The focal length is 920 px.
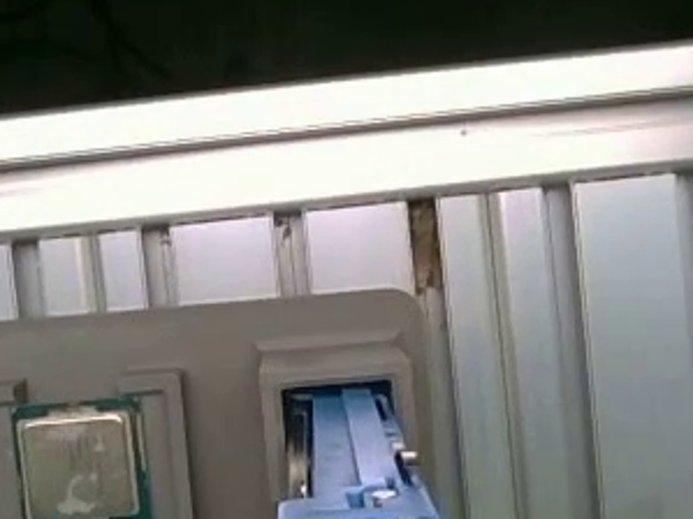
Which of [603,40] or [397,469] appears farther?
[603,40]

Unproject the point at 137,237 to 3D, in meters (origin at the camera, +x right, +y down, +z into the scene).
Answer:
(-0.063, -0.007, 0.271)

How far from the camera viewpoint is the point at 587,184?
277 mm

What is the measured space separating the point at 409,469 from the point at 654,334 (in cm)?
13.6

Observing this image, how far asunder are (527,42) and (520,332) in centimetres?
88.8

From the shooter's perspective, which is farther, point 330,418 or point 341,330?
point 341,330

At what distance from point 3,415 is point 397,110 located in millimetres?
144

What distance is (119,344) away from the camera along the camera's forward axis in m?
0.263

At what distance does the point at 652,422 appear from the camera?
11.09 inches

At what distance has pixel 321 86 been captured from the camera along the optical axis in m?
0.270

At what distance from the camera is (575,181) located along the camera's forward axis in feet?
0.908

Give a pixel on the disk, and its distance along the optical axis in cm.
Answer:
(351, 459), 17.5 cm

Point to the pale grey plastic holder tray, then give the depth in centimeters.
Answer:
(232,346), 26.5 centimeters

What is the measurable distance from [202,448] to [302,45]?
34.92 inches

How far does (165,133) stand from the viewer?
26.8 cm

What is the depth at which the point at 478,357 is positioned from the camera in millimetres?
278

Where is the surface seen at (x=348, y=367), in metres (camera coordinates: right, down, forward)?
(0.000, 0.028, 0.239)

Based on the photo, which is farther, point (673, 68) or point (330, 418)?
point (673, 68)

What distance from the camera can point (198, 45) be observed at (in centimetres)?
109.2
